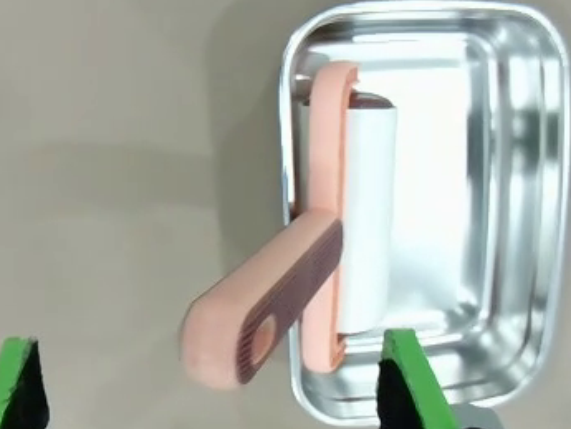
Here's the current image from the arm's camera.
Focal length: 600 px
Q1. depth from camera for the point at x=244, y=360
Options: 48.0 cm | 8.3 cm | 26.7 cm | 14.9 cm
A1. 14.9 cm

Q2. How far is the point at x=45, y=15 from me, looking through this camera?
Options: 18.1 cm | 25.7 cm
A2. 25.7 cm

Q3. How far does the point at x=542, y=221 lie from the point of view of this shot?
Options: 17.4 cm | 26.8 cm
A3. 26.8 cm

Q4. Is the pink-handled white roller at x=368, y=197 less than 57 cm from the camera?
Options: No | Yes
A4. Yes

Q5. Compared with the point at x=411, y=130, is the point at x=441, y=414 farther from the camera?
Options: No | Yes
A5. No

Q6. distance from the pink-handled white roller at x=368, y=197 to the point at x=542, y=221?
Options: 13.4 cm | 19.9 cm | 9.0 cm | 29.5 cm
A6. 9.0 cm

